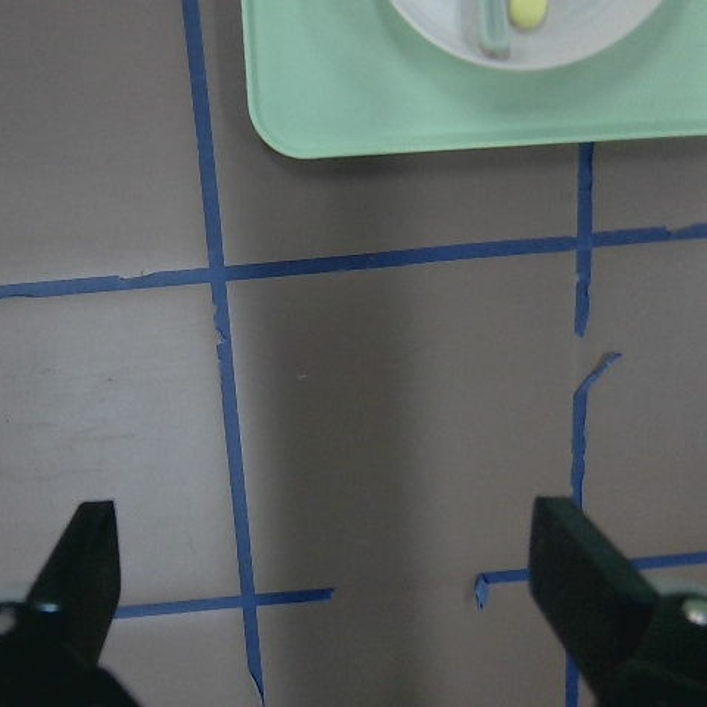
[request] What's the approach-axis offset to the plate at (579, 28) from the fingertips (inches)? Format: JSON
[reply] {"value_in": 11.9}
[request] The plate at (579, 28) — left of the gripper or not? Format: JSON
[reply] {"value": false}
